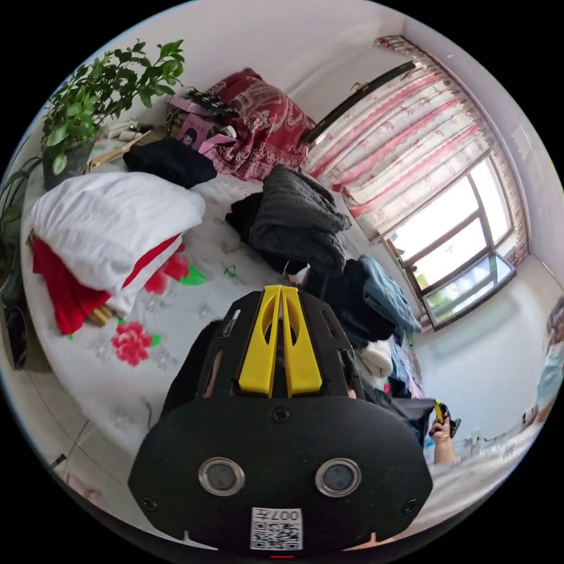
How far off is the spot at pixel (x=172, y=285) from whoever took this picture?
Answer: About 13.0 inches.
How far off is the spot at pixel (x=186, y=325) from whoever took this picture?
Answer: About 12.3 inches.
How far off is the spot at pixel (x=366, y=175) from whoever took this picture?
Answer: About 50.9 inches.
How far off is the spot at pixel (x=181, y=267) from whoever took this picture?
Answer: About 14.4 inches.
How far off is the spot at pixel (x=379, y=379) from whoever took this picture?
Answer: About 30.0 inches.
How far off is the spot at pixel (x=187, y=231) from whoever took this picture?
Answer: About 16.8 inches.
